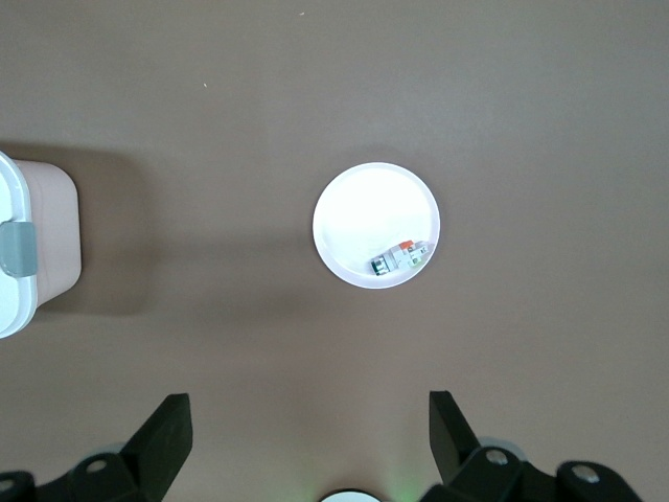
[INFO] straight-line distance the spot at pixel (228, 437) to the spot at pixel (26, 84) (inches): 24.7
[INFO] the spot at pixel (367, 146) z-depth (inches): 23.2
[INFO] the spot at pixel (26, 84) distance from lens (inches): 22.9
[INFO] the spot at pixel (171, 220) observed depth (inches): 24.2
